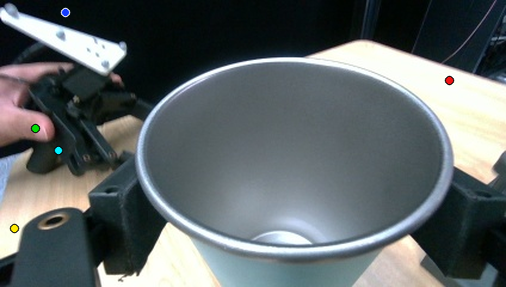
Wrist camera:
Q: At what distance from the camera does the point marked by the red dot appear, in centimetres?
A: 36.8
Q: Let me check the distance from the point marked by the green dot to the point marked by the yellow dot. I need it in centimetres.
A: 10.3
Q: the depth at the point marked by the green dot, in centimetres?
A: 21.1
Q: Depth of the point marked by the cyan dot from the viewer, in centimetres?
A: 22.7
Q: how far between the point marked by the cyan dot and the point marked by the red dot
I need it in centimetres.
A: 48.3
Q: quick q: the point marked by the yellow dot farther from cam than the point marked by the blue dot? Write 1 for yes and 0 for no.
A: 0
